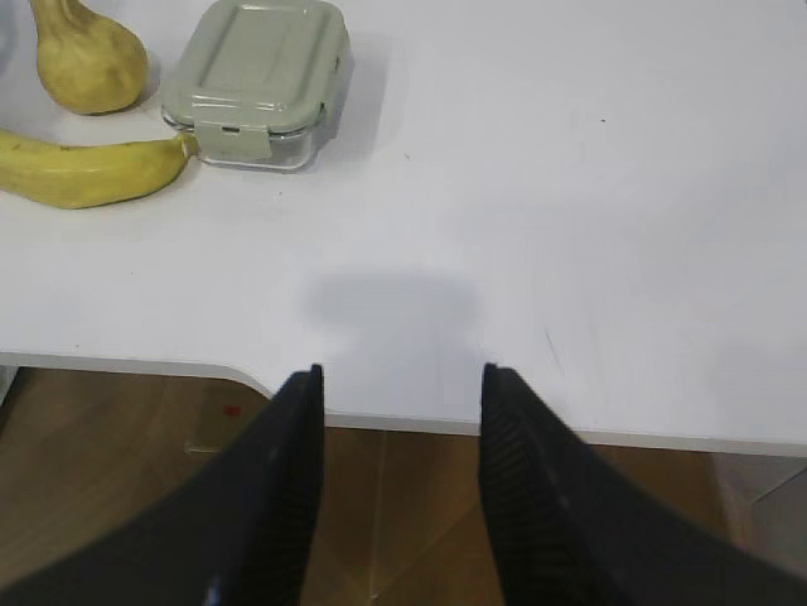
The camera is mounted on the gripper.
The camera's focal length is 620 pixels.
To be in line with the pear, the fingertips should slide 198 millimetres to the left.
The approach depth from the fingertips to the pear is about 338 millimetres.
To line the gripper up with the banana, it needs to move 182 millimetres to the left.
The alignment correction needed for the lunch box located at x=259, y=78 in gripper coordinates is 79 millimetres to the left and 29 millimetres up.
